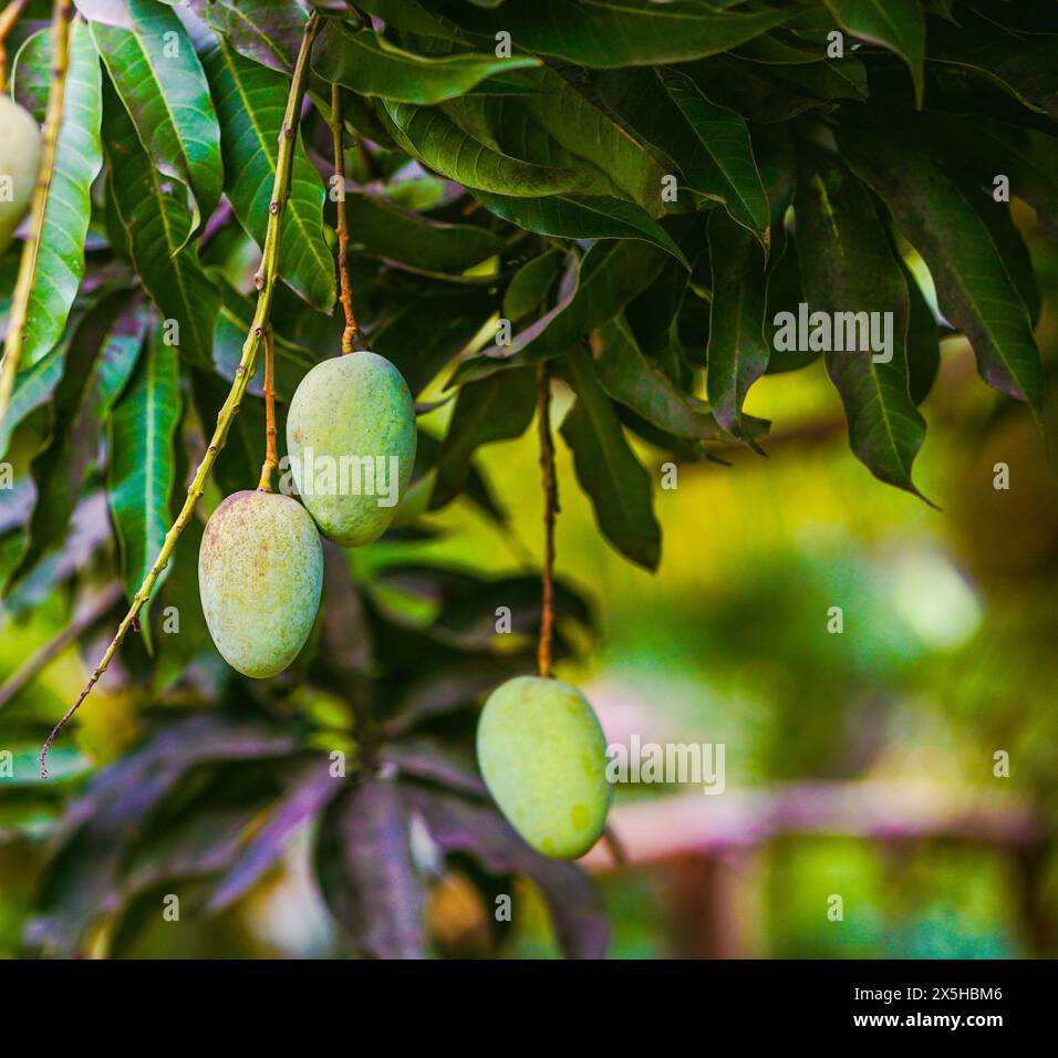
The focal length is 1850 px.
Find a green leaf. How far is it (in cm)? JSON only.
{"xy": [858, 296], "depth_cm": 93.8}
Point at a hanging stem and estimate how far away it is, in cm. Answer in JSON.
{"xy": [241, 372], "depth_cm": 78.5}
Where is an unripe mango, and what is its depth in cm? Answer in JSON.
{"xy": [352, 445], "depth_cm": 80.7}
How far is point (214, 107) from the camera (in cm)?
88.0
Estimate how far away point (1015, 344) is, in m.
0.932
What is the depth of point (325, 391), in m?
0.817
